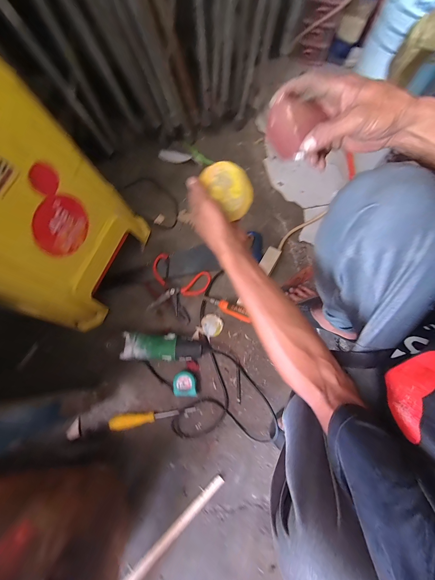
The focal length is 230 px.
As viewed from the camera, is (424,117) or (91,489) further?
(91,489)

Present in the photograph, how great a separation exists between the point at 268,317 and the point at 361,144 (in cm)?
26.2

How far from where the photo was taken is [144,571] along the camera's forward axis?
48.1 centimetres

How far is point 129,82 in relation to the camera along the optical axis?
0.605m

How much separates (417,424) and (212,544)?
0.542 m

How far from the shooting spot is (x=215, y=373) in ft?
2.007

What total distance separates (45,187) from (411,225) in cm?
53.1

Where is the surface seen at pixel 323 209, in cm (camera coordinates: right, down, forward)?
(34.7, -26.6, 74.6)

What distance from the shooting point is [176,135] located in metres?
0.788

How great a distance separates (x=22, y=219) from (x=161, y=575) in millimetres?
743

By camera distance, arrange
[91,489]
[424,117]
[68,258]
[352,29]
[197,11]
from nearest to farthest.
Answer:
[424,117], [91,489], [68,258], [197,11], [352,29]

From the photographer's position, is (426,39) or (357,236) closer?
(357,236)

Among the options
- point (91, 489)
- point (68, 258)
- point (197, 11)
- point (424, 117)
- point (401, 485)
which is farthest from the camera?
point (197, 11)

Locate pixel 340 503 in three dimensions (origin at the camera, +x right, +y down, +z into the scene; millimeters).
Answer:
(124, 214, 228)

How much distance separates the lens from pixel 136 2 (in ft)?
1.578

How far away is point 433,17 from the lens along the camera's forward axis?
520mm

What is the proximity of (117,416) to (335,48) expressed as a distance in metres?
1.482

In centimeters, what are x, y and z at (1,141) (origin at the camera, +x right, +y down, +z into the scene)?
(-29.8, -20.6, 31.3)

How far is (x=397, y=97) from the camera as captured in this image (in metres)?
0.254

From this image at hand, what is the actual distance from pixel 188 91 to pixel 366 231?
694 mm

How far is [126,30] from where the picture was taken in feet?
1.694

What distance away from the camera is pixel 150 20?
51.1cm
